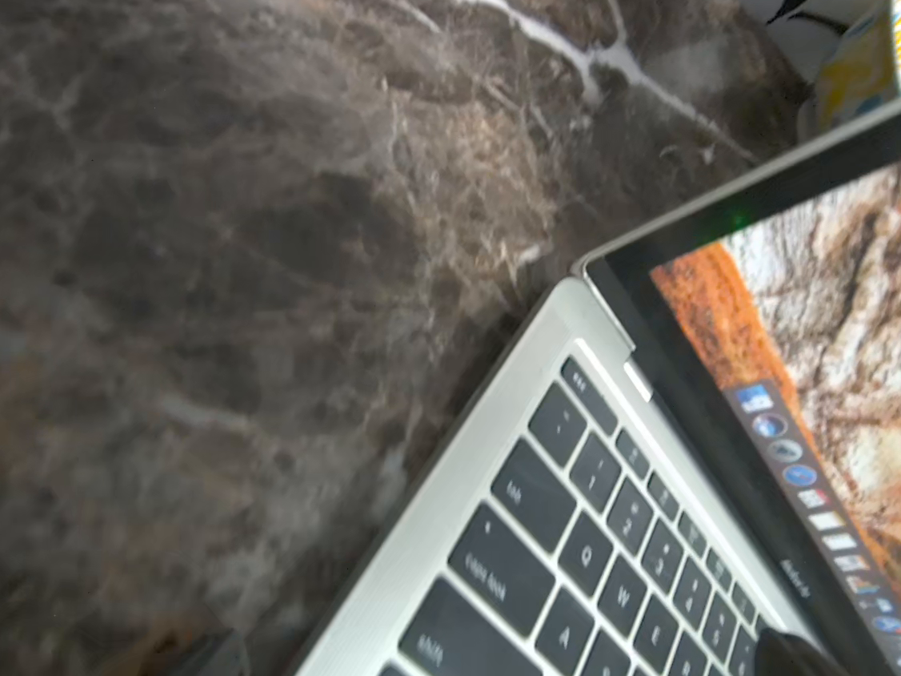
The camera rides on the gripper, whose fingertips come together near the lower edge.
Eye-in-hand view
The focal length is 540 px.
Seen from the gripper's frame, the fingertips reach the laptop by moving 10.8 centimeters to the right, 0.6 centimeters up and 6.3 centimeters forward.
